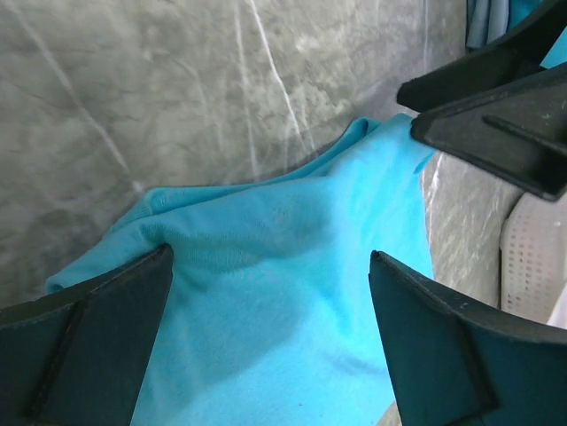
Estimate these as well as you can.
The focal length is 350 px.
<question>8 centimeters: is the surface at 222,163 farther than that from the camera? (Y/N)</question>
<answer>Y.</answer>
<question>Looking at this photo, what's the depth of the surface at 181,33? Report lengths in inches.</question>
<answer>Somewhere near 5.9 inches.</answer>
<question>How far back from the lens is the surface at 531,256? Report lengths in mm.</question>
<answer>Estimated at 485 millimeters.</answer>
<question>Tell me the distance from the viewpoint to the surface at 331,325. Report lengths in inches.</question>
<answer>It's roughly 8.4 inches from the lens.</answer>
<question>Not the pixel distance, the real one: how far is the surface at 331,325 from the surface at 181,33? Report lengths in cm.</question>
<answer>The distance is about 17.7 centimeters.</answer>
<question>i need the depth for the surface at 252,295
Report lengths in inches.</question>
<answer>Approximately 6.8 inches.</answer>
